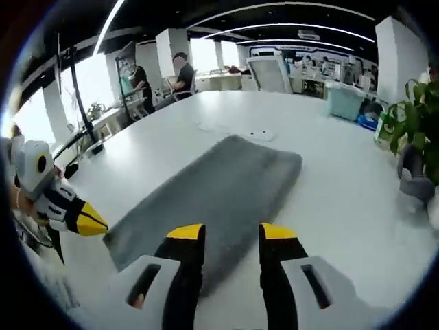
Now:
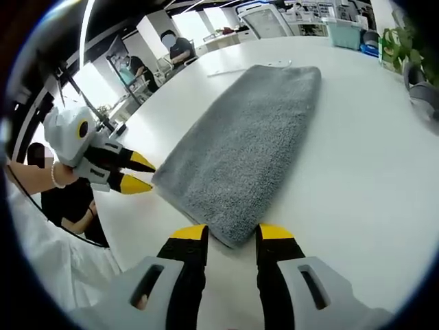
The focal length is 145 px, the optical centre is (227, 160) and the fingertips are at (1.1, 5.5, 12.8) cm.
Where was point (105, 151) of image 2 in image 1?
[60, 196]
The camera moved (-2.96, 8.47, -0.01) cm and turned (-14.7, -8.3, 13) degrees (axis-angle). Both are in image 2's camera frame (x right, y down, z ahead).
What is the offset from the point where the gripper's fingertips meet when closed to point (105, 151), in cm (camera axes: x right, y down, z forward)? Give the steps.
Match in image 1: (60, 196)
Lens distortion: too large to triangulate
Estimated depth ≈ 17.0 cm
Right of the camera ≈ -19.4 cm
Down from the camera ≈ -1.4 cm
From the fingertips = (right, down, depth) − fingertips = (-19.4, -1.4, 17.0) − (1.1, 5.5, 12.8) = (-20.5, -6.9, 4.2) cm
Would the fingertips close on that exact spot? no
